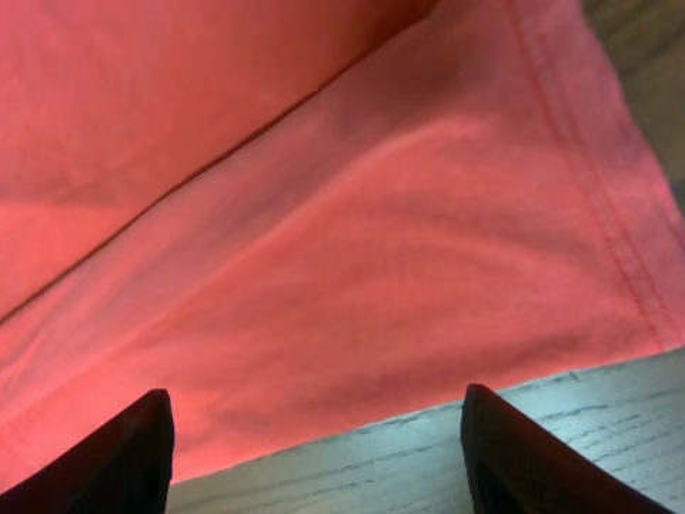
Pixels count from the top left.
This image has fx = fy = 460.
* **camera proximity point (186, 166) vs point (507, 202):** Point (507, 202)
* **point (582, 377) distance from viewpoint:** 19.2 cm
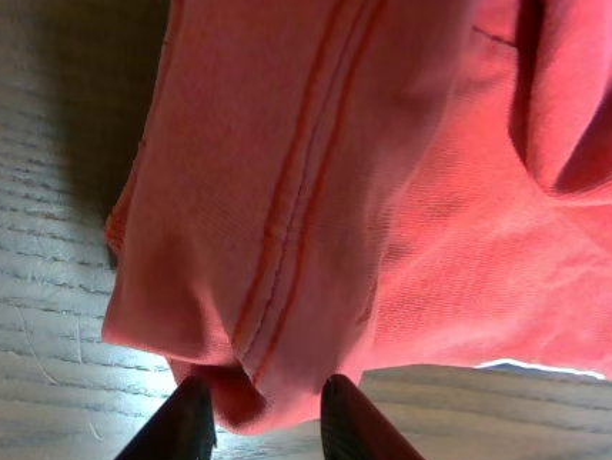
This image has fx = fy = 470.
* **camera proximity point (529, 406) vs point (377, 35):** Point (377, 35)
* **point (333, 390) distance from viewpoint:** 8.4 cm
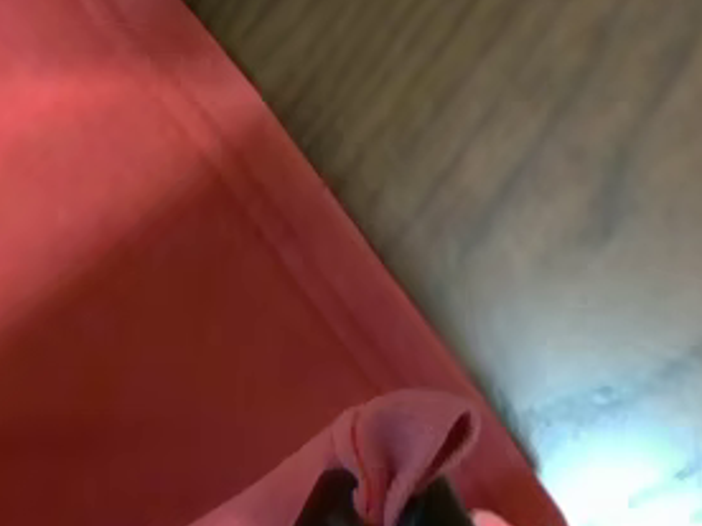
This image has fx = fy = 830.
* **point (629, 100) distance from viewpoint:** 18.4 cm
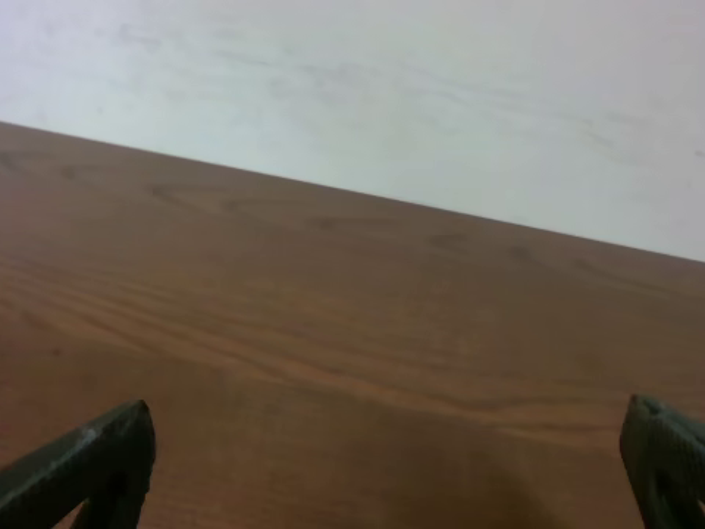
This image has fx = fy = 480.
* **point (671, 385) distance from viewpoint:** 36.8 cm
